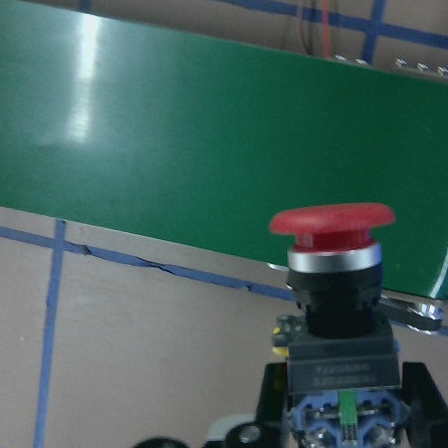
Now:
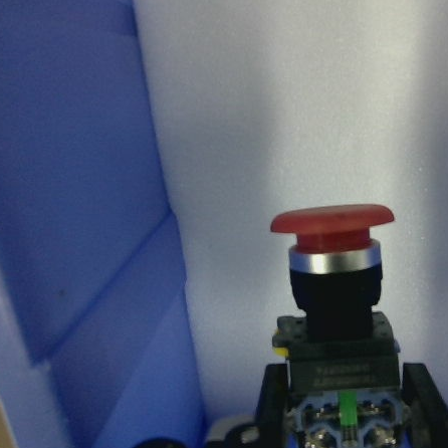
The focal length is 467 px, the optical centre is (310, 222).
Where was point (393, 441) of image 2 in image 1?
moved
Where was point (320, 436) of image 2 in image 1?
moved
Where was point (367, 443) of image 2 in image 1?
moved
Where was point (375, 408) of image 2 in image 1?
moved
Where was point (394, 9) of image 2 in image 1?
out of view
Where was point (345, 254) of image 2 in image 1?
moved
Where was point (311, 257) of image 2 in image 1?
moved
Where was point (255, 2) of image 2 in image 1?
out of view
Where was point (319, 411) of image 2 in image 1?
moved
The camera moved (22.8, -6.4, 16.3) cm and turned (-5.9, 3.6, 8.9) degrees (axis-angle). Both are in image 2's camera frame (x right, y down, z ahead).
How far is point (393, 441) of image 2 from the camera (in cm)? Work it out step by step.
In image 1: it moved, so can't triangulate
Depth ≈ 14.1 cm
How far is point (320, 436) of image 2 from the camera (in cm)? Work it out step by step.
In image 1: it moved, so can't triangulate
Depth ≈ 14.1 cm
